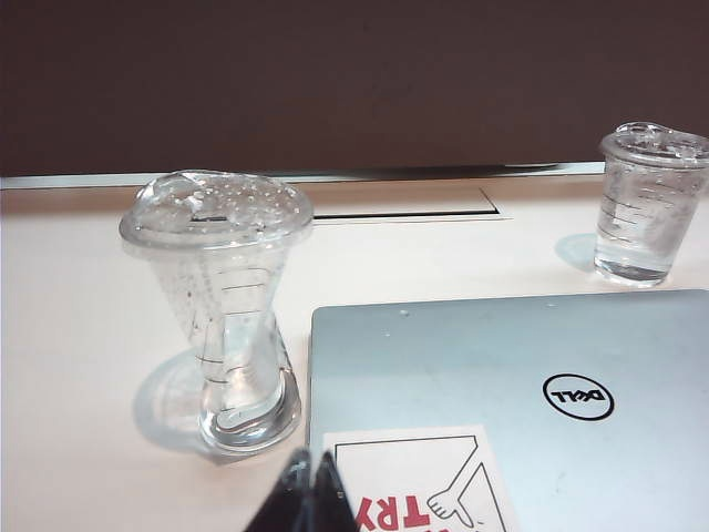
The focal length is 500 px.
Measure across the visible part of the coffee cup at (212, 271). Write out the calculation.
Real span ~ 16.3 cm
Edge pixels: (203, 438), (219, 171)
Span in pixels = sqrt((219 - 203)**2 + (438 - 171)**2) = 267 px
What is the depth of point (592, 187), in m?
0.703
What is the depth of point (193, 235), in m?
0.222
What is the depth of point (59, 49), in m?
0.613
